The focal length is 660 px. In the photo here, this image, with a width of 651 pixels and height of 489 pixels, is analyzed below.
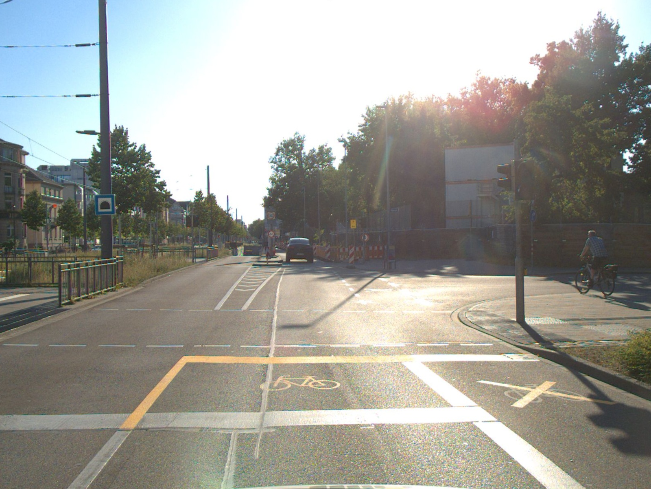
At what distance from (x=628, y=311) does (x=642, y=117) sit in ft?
148

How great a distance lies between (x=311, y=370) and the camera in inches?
320

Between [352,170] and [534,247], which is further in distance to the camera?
[352,170]

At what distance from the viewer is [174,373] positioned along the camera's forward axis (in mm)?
7812

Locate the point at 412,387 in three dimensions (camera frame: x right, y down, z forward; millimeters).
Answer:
(944, 1474, 7106)

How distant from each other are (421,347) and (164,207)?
31.1 metres

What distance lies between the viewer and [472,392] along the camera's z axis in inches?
274

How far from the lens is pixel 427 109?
7048 centimetres

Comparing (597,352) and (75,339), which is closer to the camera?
(597,352)

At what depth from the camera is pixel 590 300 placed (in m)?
16.8

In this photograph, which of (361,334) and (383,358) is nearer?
(383,358)

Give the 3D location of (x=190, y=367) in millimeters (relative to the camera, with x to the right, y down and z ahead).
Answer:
(-1681, 1459, 8186)

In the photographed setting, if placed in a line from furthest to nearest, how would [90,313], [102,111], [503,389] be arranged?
[102,111] > [90,313] > [503,389]

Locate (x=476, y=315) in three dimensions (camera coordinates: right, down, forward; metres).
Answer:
(3.22, 1.45, 14.04)

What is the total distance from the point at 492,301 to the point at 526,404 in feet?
36.8

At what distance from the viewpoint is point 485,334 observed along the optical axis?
1146 centimetres

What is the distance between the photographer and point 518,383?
733cm

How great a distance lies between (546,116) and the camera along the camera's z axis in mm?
33199

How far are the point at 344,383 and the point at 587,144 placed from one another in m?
30.1

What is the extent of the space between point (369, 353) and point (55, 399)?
4.41 metres

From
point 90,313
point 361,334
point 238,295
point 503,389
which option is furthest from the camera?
point 238,295

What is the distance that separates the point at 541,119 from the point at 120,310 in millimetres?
25270

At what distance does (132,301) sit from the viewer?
55.1ft
